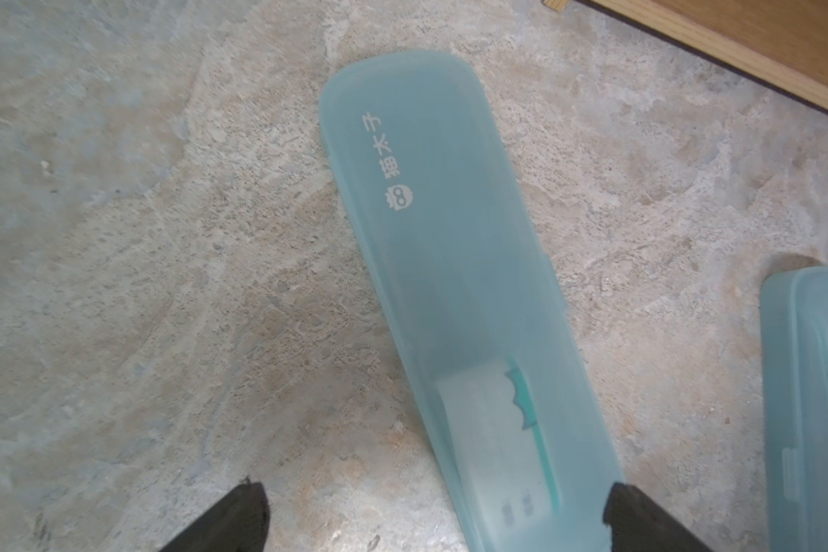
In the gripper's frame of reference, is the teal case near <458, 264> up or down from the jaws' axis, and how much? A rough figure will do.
Up 1 in
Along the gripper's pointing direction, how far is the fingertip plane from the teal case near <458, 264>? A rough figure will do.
Approx. 3 in
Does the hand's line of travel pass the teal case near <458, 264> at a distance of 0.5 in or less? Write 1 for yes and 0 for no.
0
